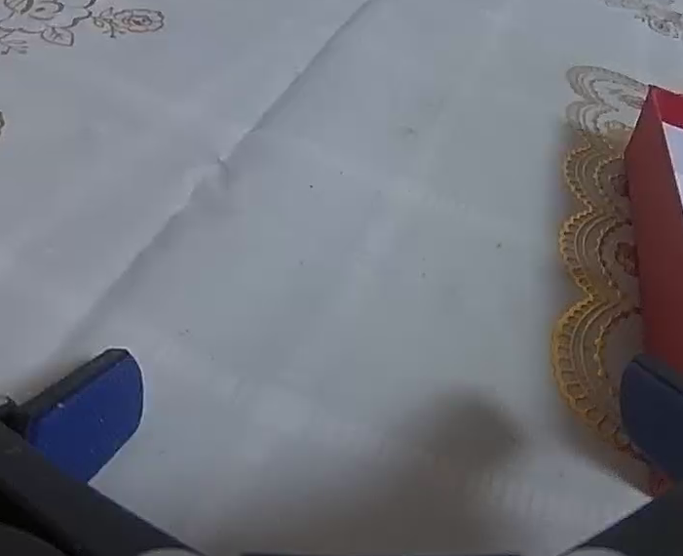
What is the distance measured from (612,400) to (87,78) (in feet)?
0.724

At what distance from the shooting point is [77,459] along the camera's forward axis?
0.116 m

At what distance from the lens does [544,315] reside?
0.214m

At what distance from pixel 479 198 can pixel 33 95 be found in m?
0.170

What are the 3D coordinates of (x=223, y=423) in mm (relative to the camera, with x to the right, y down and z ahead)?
(-27, 34, 163)

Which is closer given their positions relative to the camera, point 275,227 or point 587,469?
point 587,469

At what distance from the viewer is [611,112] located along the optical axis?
1.118 feet

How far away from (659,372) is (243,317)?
0.107 meters

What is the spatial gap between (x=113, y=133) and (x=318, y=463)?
0.143 metres

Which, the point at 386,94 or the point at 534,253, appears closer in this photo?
the point at 534,253

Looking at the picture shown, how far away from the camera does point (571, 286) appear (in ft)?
0.747

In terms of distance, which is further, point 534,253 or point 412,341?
point 534,253

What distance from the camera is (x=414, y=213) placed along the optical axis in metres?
0.243

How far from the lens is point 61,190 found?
21.3 cm

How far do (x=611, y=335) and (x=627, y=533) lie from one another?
154 mm

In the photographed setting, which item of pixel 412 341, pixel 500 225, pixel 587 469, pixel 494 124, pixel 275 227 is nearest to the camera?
pixel 587 469

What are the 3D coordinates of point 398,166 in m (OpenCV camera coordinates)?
(0.021, -0.041, 0.264)

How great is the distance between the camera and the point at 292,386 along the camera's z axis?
6.95 inches

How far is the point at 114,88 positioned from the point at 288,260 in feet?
0.372

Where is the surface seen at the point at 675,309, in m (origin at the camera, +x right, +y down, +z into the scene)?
(0.092, 0.011, 0.188)

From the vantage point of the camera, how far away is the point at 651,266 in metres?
0.219

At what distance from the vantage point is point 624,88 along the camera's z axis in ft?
1.218

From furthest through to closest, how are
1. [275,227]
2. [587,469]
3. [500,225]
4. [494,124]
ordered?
[494,124] → [500,225] → [275,227] → [587,469]
